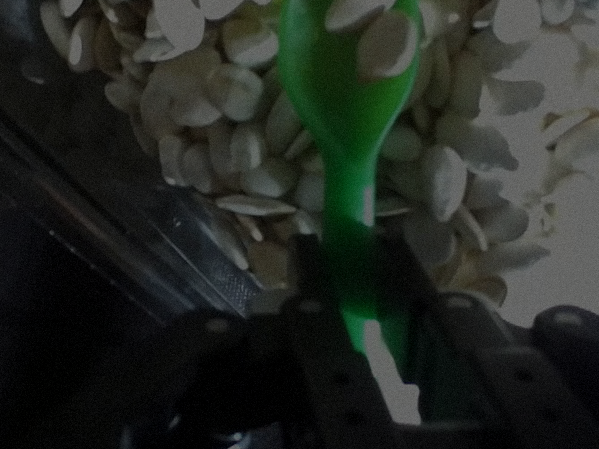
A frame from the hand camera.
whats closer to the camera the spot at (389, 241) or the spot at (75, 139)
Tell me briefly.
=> Should be the spot at (389, 241).
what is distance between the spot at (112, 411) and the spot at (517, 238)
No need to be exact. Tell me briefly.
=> It's about 124 mm.
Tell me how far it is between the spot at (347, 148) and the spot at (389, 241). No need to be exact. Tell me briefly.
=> Roughly 29 mm in a straight line.
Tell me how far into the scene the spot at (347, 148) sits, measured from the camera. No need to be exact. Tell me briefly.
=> Looks like 147 mm.
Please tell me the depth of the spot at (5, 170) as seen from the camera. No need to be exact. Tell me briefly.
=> It's 204 mm away.
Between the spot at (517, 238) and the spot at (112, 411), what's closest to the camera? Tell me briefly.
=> The spot at (112, 411) sits closer.
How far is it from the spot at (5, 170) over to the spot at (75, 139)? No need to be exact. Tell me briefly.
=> It comes to 25 mm.
